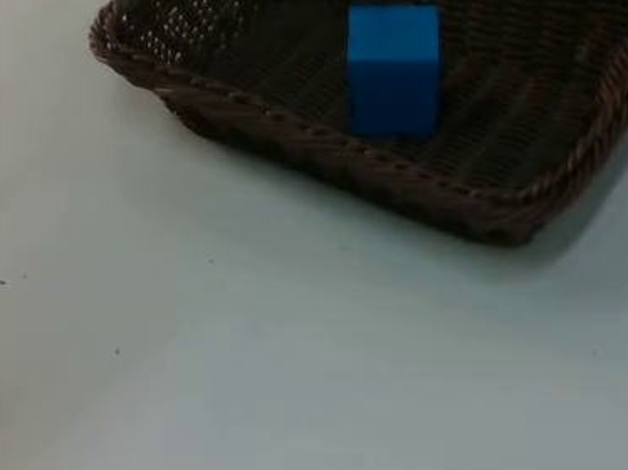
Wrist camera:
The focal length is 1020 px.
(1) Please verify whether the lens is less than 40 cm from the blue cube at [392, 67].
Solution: No
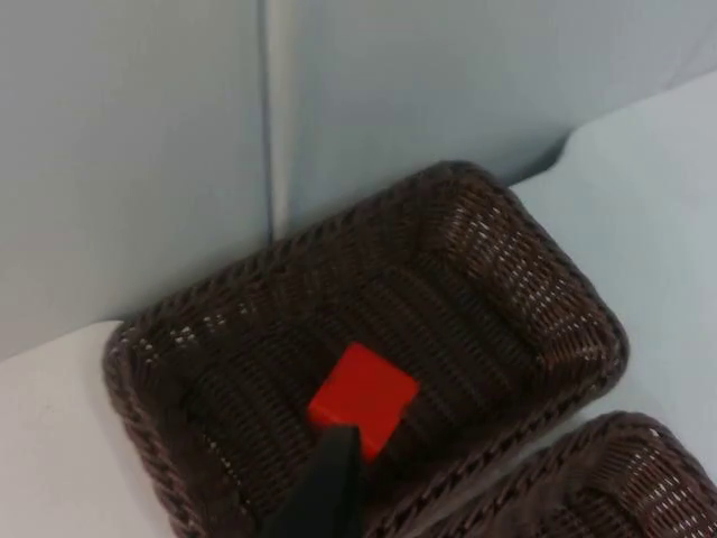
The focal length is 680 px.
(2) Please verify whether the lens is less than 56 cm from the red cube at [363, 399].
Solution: Yes
